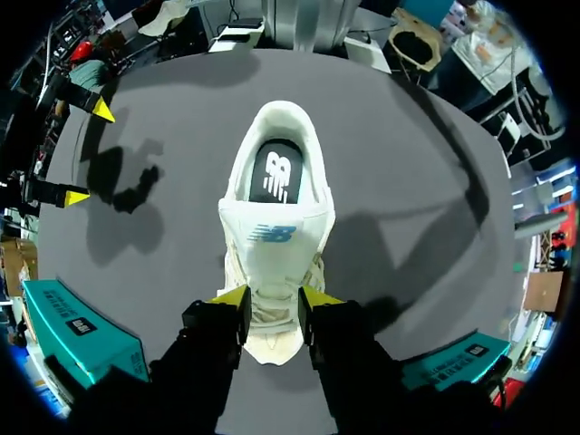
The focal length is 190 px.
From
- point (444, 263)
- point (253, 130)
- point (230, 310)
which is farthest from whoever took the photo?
point (444, 263)

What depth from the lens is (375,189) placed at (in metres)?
0.264

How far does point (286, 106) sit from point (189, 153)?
0.186 metres

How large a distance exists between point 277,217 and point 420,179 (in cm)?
30.4

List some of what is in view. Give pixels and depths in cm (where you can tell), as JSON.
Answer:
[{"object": "white tongue", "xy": [273, 231], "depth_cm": 10.6}, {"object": "cream-white lace-up shoe", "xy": [273, 255]}]

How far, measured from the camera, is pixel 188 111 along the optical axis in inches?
10.87

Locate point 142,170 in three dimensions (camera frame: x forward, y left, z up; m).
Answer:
(0.258, 0.240, 0.079)

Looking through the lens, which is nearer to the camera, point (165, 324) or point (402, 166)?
point (165, 324)

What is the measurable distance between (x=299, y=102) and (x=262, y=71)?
114mm

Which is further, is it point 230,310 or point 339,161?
point 339,161

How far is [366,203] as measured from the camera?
261 millimetres

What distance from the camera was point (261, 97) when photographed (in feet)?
0.927

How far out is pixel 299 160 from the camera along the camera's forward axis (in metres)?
0.217

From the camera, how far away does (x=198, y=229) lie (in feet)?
0.813

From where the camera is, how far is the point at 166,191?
25.4 cm

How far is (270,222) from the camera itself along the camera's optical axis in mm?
102

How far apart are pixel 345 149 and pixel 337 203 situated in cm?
8.9

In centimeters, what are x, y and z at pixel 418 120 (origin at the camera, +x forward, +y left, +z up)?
(29.1, -28.3, 20.1)
